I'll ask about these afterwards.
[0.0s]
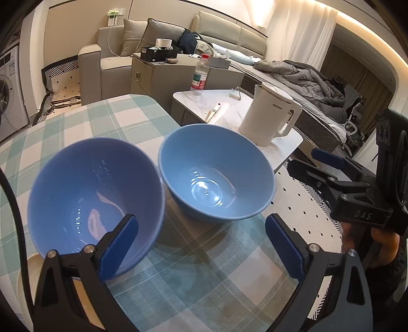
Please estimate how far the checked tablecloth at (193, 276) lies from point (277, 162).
Straight line: 51cm.

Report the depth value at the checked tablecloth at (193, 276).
It's roughly 18cm from the lens.

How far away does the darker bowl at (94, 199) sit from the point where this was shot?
Close to 18cm.

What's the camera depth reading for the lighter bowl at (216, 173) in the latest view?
Roughly 28cm.

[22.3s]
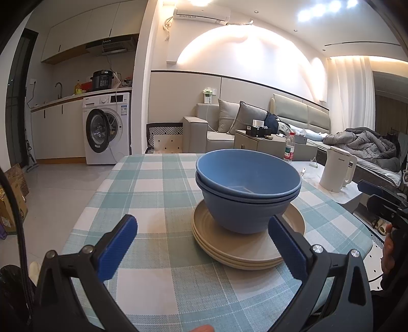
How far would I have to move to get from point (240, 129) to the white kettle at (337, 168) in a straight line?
Roughly 137cm in a straight line.

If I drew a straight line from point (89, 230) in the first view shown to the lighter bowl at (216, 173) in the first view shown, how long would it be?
Roughly 23cm.

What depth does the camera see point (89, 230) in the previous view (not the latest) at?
16cm, roughly.

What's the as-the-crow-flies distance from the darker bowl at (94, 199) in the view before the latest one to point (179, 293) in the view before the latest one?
It's about 18cm.

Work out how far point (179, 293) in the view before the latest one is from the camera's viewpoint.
Approximately 16cm.

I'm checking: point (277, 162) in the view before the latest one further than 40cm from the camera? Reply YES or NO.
YES.

